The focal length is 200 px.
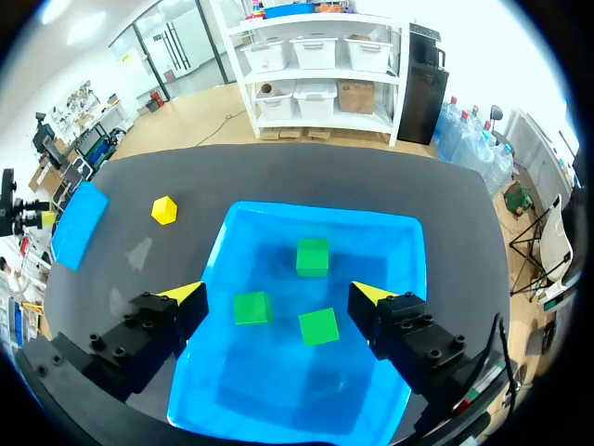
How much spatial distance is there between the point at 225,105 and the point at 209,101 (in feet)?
1.631

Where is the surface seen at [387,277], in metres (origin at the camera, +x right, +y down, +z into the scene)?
(0.105, 0.063, 0.176)

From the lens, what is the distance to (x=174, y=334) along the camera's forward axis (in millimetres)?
66

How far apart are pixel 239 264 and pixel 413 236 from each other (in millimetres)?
161

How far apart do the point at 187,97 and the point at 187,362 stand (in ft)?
13.379

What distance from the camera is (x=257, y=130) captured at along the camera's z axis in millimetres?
1503

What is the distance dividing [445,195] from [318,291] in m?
0.232

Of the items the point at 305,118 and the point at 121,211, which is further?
the point at 305,118

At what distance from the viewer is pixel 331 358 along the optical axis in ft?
0.492

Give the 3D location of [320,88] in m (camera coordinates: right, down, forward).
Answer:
(0.250, -0.908, 1.164)

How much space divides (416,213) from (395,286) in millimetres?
115

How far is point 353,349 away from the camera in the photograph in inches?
5.92

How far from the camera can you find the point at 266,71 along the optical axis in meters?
1.083

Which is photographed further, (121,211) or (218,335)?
(121,211)

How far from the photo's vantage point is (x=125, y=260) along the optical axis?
256 millimetres

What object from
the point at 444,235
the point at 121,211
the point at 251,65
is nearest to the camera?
the point at 444,235

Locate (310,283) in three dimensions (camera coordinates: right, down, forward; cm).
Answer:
(2.6, 6.9, 19.3)

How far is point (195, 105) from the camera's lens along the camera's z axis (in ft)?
8.021

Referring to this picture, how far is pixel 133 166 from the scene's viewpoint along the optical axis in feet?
1.400

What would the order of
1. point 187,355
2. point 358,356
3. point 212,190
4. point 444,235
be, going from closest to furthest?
point 187,355 < point 358,356 < point 444,235 < point 212,190

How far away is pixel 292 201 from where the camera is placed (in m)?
0.258

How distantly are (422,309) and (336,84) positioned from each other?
5.098 feet
